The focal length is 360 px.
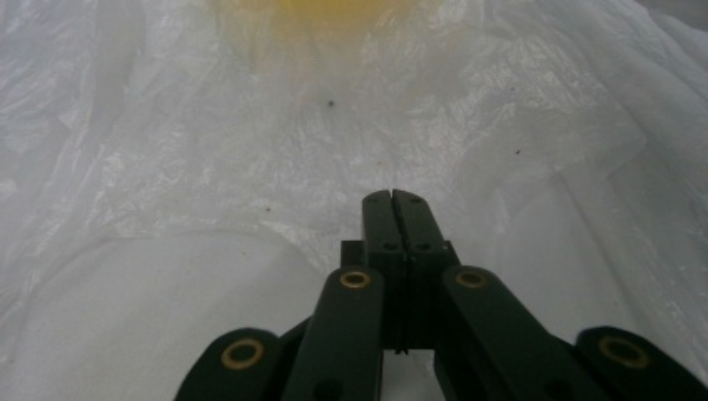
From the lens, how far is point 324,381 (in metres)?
0.050

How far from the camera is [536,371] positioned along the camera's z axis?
51 millimetres

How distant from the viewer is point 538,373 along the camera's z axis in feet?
0.165

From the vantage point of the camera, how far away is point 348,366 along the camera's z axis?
0.052 meters

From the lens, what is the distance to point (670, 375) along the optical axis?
0.172ft
